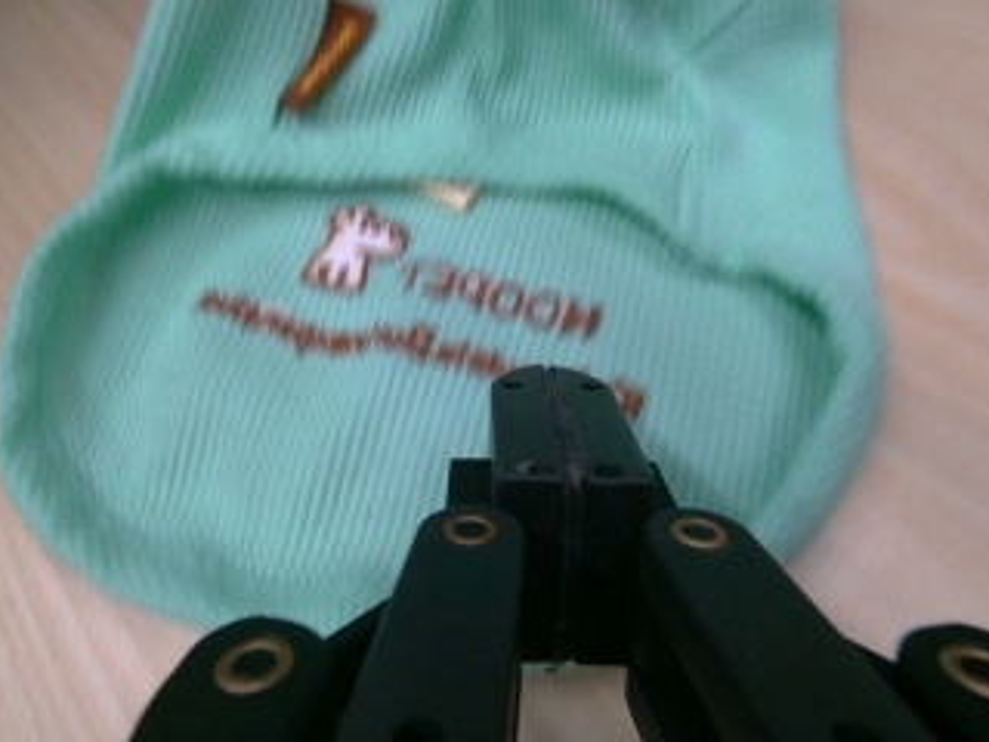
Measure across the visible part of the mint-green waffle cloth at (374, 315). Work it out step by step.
Real size: about 16.0 cm
Opposite edges: (10, 315), (879, 315)
Apparent size = 879 - 10 = 869 px
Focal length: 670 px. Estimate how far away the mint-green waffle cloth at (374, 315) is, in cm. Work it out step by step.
Depth = focal length * real size / apparent size = 670 * 16.0 / 869 = 12.3 cm
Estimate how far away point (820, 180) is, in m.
0.150
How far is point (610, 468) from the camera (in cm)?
7.5
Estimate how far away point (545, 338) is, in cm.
14.0
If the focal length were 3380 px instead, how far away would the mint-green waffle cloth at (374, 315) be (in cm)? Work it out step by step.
Depth = focal length * real size / apparent size = 3380 * 16.0 / 869 = 62.2 cm
